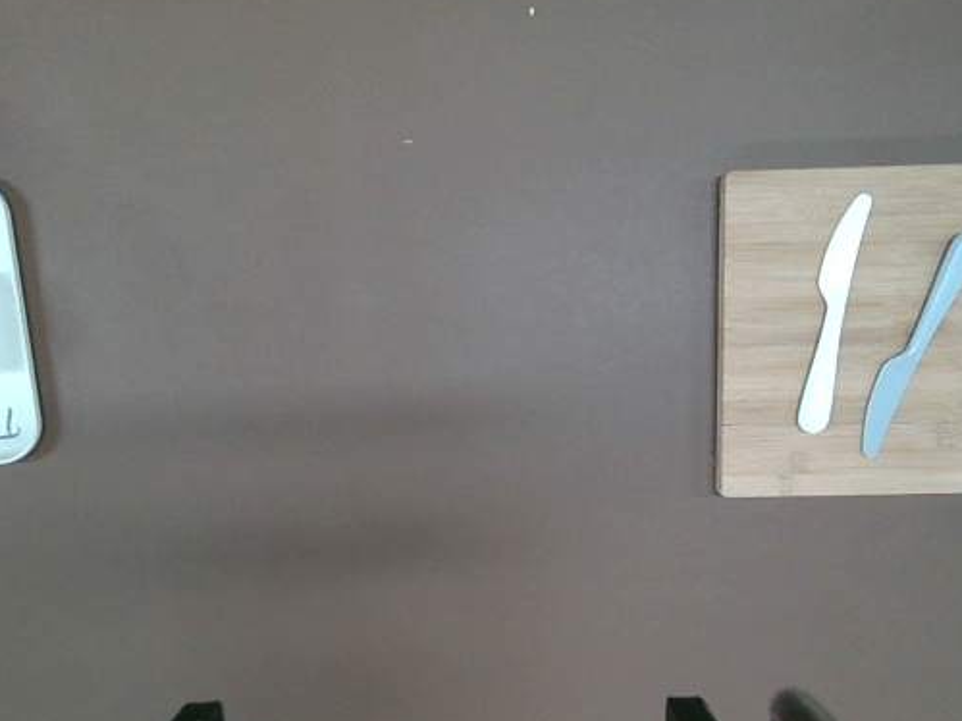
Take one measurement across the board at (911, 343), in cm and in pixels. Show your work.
True span ≈ 23.7 cm
Opposite edges: (908, 165), (914, 491)
Span in the image = √((914 - 908)² + (491 - 165)²) = 326 px
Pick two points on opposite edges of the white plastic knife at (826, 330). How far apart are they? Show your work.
True span ≈ 16.7 cm
Opposite edges: (807, 432), (852, 201)
Span in the image = √((852 - 807)² + (432 - 201)²) = 235 px
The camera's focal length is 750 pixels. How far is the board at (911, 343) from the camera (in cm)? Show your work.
Depth = focal length · true span / span in the image = 750 · 23.7 / 326 = 54.5 cm
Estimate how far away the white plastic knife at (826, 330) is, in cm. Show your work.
Depth = focal length · true span / span in the image = 750 · 16.7 / 235 = 53.3 cm
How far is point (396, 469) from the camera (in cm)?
57.8
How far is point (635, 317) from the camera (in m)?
0.557
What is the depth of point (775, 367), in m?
0.545
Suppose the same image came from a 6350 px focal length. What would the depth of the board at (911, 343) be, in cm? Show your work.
Depth = focal length · true span / span in the image = 6350 · 23.7 / 326 = 461.6 cm
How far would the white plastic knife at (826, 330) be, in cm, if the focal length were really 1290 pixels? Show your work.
Depth = focal length · true span / span in the image = 1290 · 16.7 / 235 = 91.7 cm
